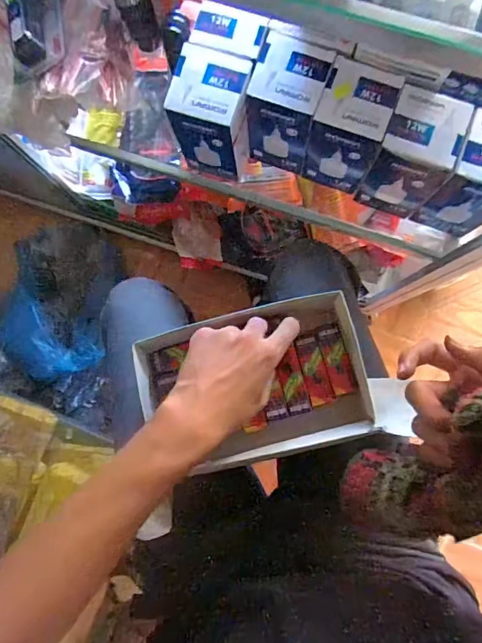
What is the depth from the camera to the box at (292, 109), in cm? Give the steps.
Edge pixels: (301, 41), (264, 163)
Actual span across the view: about 16.9 cm
Apparent span = sqrt((301 - 264)^2 + (163 - 41)^2) = 127 px
Focal length: about 440 px
Depth = focal length * actual span / apparent span = 440 * 16.9 / 127 = 58.6 cm
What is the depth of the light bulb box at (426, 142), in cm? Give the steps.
Edge pixels: (453, 98), (401, 216)
Actual span across the view: about 16.8 cm
Apparent span = sqrt((453 - 401)^2 + (216 - 98)^2) = 129 px
Depth = focal length * actual span / apparent span = 440 * 16.8 / 129 = 57.3 cm
